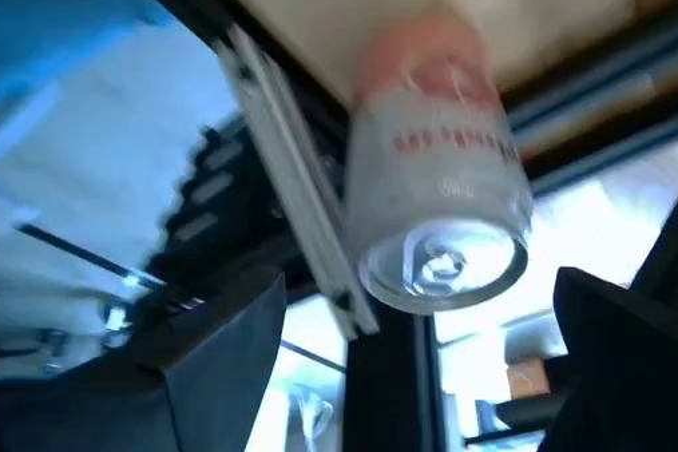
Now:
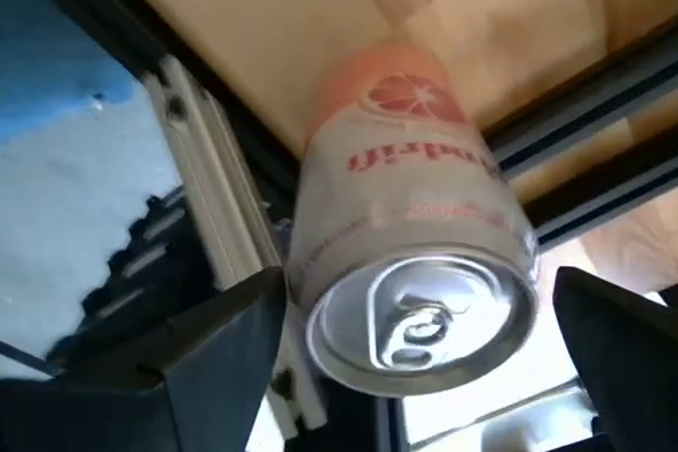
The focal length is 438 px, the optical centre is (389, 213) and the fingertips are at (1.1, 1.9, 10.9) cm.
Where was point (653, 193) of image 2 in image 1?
[662, 144]
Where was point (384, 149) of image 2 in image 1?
[421, 132]
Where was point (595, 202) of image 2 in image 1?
[612, 150]
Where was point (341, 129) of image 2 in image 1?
[387, 107]
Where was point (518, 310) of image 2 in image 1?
[515, 261]
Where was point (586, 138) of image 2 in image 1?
[608, 94]
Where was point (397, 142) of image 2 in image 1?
[433, 127]
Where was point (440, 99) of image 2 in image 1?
[470, 76]
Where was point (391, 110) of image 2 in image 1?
[429, 94]
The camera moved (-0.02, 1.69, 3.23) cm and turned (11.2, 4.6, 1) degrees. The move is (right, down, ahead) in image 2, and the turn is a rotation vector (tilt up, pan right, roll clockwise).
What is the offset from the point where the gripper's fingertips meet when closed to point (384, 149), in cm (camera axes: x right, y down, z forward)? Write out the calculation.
In image 1: (421, 132)
Lens distortion: small
Corrected for the turn = (421, 132) rotated by (-11.2, -4.6, -1) degrees = (385, 218)
Parallax in y = 218 - 149 = 69 px
Pixels from centre = 218 - 213 = 5 px
Depth = (focal length × move down - pixels from centre × move ahead) / parallax = (438 × 1.69 - 5 × 3.23) / 69 = (740.22 - 16.15) / 69 = 724.07 / 69 = 10.5 cm
Right of the camera = (x - centre x) × depth / focal length = (384 - 389) × 10.5 / 438 = -0.1 cm
Down from the camera = (y - centre y) × depth / focal length = (149 - 213) × 10.5 / 438 = -1.5 cm
From the fingertips = (right, down, depth) - fingertips = (-0.1, -1.5, 10.5) - (1.1, 1.9, 10.9) = (-1.2, -3.4, -0.4) cm
Is that point where the fingertips would close? no
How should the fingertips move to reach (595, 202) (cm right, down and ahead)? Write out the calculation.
In image 1: (612, 150)
Lens distortion: small
Corrected for the turn = (612, 150) rotated by (-11.2, -4.6, -1) degrees = (567, 233)
Parallax in y = 233 - 202 = 31 px
Pixels from centre = 233 - 213 = 20 px
Depth = (focal length × move down - pixels from centre × move ahead) / parallax = (438 × 1.69 - 20 × 3.23) / 31 = (740.22 - 64.6) / 31 = 675.62 / 31 = 21.8 cm
Right of the camera = (x - centre x) × depth / focal length = (595 - 389) × 21.8 / 438 = 10.3 cm
Down from the camera = (y - centre y) × depth / focal length = (202 - 213) × 21.8 / 438 = -0.5 cm
From the fingertips = (right, down, depth) - fingertips = (10.3, -0.5, 21.8) - (1.1, 1.9, 10.9) = (9.2, -2.4, 10.9) cm
Is that point where the fingertips would close? no
